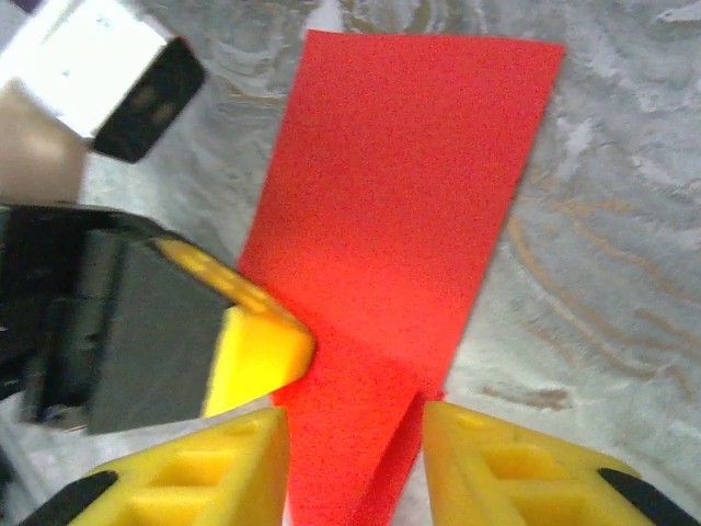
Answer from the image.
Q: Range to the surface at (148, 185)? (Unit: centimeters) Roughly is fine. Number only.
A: 22
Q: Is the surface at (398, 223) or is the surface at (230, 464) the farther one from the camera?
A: surface at (398, 223)
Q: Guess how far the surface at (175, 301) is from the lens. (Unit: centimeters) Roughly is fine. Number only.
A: 12
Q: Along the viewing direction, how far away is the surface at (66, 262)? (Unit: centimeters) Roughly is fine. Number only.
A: 12
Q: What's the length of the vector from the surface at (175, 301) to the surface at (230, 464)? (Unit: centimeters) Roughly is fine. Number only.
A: 7
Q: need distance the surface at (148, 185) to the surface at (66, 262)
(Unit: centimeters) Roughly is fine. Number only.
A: 11
